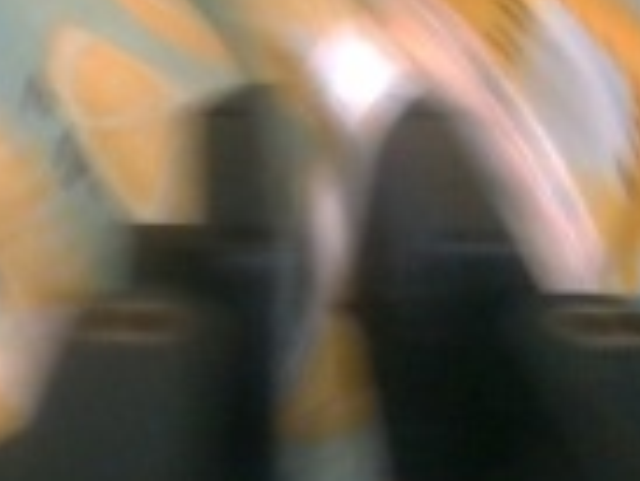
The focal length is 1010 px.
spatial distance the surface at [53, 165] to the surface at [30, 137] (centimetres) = 0.7
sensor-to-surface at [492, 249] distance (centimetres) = 9.1
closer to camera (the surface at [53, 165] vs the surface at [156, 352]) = surface at [156, 352]
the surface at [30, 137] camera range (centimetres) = 14.7
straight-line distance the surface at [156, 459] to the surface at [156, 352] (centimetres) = 1.4
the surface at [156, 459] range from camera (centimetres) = 6.2
